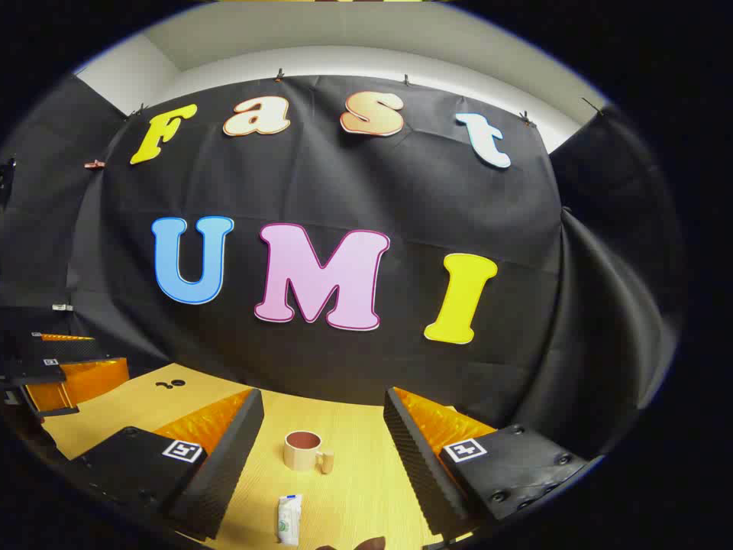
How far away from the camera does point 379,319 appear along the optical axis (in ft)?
2.201

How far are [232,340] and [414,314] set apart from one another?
55.4 cm

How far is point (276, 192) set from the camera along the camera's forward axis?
2.026ft

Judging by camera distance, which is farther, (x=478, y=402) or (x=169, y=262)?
(x=478, y=402)

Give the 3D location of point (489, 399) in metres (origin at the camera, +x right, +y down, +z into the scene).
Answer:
(0.487, 0.507, 0.724)

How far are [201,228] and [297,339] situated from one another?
18.42 inches

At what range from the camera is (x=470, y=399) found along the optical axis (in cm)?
71.9

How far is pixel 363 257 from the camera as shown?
65.1 centimetres

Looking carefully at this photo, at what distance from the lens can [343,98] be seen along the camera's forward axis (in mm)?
614

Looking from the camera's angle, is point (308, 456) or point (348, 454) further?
point (348, 454)

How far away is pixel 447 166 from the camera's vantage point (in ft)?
2.155

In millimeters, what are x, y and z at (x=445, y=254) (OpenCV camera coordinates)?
(225, -64, 670)

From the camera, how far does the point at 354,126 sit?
634 mm

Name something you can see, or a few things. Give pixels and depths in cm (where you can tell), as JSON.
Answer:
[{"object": "toothpaste", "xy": [289, 519]}, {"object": "cup", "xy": [304, 451], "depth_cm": 32.8}]

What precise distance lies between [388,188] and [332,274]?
1.026 feet

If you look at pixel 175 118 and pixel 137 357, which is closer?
pixel 175 118

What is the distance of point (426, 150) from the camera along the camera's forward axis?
0.649 meters

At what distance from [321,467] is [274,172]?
2.761 feet
